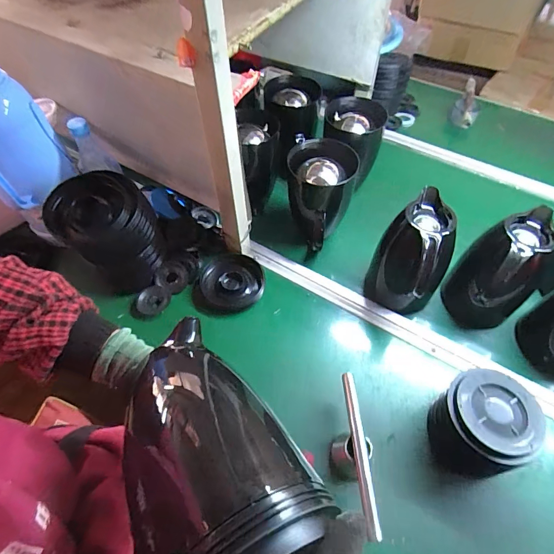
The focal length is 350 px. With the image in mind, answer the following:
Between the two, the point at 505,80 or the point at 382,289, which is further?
the point at 505,80

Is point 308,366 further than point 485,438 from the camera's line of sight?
Yes

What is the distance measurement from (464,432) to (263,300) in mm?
384

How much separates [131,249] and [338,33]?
736 mm

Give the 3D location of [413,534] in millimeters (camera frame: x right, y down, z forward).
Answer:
(182, 343, 474)

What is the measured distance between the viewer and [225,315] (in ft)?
2.177

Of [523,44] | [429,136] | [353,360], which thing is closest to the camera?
[353,360]

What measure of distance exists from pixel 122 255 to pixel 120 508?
362 mm

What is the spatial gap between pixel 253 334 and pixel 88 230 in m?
0.321

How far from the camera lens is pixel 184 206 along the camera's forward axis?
0.779 metres

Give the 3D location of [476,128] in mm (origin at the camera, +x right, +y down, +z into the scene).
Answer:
(571, -424, 992)

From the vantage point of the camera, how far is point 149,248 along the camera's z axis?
657mm

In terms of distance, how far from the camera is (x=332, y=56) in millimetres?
920

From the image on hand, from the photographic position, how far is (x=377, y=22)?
78.4cm

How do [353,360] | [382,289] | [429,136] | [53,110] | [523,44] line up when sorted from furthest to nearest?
[523,44], [429,136], [53,110], [382,289], [353,360]

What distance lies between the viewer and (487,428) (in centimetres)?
45.3

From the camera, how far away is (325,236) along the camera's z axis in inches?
29.16

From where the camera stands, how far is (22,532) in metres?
0.238

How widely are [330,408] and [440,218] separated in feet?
1.137

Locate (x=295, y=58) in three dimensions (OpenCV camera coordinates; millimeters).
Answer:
(50, -594, 956)

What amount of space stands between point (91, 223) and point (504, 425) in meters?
0.666

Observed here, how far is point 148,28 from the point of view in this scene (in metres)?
0.608

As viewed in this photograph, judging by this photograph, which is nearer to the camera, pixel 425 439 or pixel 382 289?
pixel 425 439
